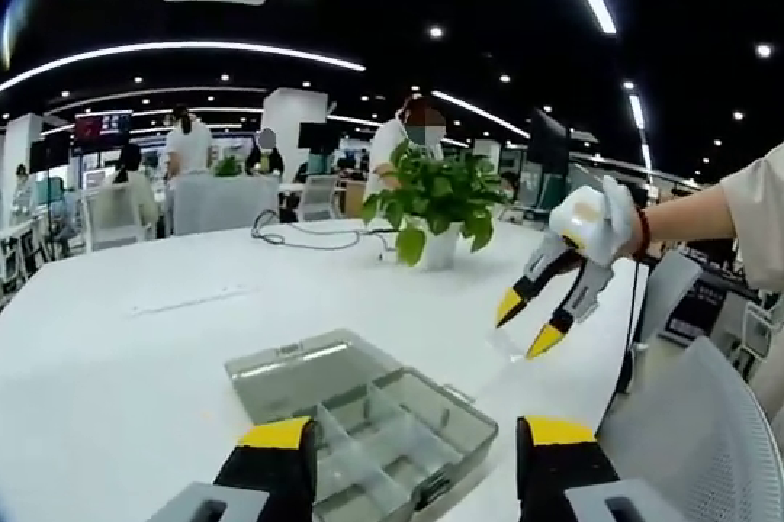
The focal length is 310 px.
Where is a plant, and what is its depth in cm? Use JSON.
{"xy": [450, 192], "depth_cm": 66.2}
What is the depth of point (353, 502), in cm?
19.0
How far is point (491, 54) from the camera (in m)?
3.38
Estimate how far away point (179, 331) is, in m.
0.36
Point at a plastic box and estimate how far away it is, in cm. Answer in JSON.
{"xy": [401, 435], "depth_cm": 24.8}
